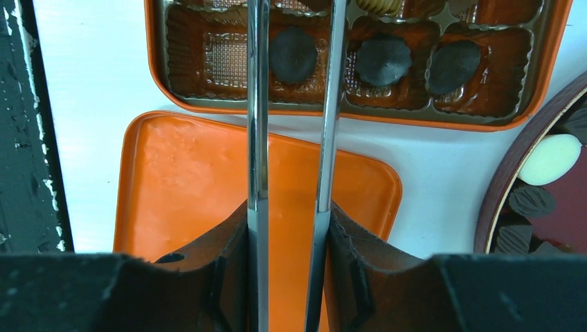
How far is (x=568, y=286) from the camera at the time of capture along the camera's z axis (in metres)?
0.032

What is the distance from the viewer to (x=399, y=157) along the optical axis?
0.663ft

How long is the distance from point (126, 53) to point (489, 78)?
21.3 centimetres

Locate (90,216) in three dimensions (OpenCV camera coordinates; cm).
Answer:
(-14.7, 3.6, 21.6)

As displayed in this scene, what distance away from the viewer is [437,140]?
0.199m

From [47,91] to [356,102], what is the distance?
20.0 centimetres

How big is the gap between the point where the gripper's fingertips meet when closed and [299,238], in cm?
7.6

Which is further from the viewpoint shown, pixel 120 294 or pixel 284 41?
pixel 284 41

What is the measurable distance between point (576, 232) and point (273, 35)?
0.247m

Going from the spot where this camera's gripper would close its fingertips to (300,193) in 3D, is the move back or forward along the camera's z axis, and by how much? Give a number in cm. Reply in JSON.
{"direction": "forward", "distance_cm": 5.8}

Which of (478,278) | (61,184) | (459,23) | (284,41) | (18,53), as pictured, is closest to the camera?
(478,278)

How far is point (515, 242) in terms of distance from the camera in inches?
7.77

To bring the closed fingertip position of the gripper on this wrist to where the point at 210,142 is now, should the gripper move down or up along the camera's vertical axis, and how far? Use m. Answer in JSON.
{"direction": "up", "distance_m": 0.033}

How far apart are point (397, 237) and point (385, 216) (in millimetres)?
21

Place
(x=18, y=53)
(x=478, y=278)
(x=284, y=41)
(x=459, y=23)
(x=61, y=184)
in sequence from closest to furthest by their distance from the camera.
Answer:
(x=478, y=278) → (x=459, y=23) → (x=284, y=41) → (x=18, y=53) → (x=61, y=184)

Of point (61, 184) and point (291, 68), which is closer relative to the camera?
point (291, 68)

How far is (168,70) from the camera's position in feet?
0.466

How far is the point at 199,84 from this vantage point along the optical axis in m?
0.178

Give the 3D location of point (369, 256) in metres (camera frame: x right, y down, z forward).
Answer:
(0.019, 0.022, 0.074)

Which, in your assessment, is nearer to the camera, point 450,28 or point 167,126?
point 450,28

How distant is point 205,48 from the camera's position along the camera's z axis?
0.182 metres

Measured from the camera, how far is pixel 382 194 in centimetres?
20.7

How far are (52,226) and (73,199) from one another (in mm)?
29

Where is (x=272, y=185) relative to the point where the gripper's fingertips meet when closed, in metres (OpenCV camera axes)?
(-0.012, -0.004, 0.056)

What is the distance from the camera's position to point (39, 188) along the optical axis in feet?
0.691

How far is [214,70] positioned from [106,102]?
76 millimetres

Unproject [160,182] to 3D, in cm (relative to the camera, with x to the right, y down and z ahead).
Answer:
(-9.1, 1.1, 20.7)
